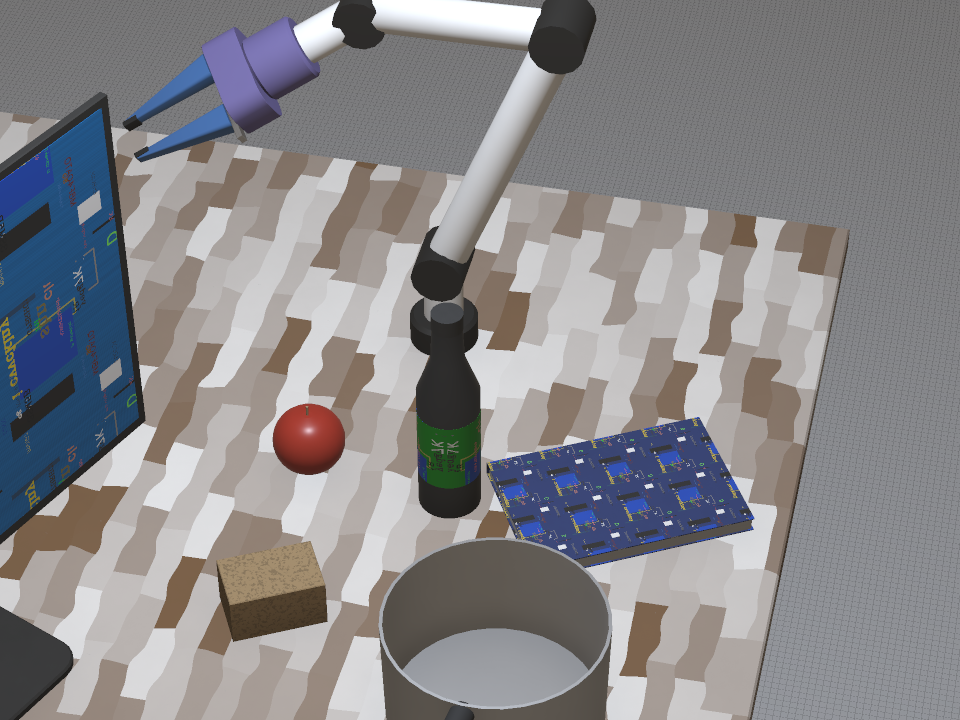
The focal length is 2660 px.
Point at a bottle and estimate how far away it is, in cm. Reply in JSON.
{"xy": [448, 421], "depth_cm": 244.6}
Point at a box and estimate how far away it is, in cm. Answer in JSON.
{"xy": [272, 591], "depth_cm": 239.0}
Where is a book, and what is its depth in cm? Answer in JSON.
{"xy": [622, 494], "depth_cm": 253.1}
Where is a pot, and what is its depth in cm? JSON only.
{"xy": [495, 635], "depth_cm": 241.1}
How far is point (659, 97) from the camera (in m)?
4.292
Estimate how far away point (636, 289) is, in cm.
278.3
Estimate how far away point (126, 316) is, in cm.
238.3
